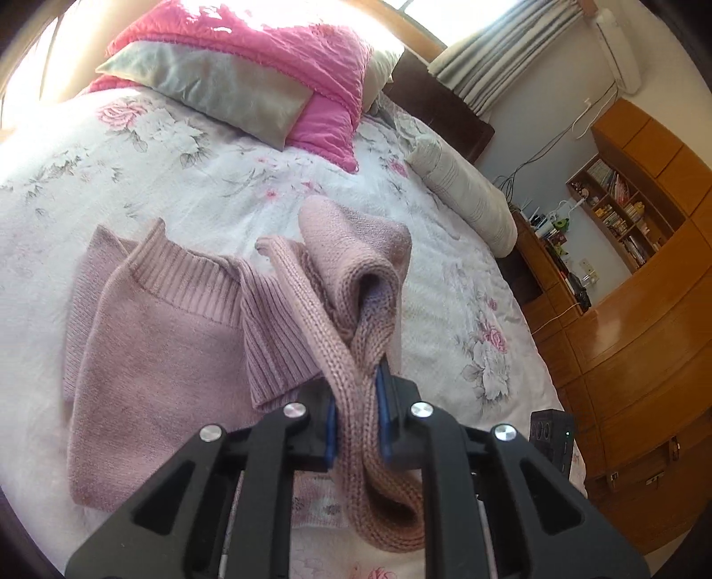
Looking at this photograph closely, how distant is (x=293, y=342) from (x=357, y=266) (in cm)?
10.0

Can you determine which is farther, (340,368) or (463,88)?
(463,88)

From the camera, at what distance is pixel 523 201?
2.087m

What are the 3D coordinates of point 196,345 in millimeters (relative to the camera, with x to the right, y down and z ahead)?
(-140, 47, 205)

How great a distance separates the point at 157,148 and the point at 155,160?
29 millimetres

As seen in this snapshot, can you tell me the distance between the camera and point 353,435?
0.272ft

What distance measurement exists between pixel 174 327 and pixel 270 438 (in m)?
0.189

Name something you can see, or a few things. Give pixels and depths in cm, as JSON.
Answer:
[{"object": "pink sweater", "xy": [160, 356], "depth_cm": 17.6}, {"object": "bed", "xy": [223, 187], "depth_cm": 34.5}]

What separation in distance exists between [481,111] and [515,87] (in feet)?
1.331

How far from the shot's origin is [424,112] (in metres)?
1.368

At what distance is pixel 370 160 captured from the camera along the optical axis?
0.679 metres

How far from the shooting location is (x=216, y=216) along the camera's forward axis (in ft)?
1.041

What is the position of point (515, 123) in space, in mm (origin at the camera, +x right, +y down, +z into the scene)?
(1181, -1255, 1496)

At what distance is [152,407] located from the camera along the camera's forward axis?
151 millimetres

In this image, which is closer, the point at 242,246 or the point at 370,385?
the point at 370,385

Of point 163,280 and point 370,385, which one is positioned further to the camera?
point 163,280

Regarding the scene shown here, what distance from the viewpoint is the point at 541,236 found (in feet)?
6.392

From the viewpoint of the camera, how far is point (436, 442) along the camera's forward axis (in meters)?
0.062
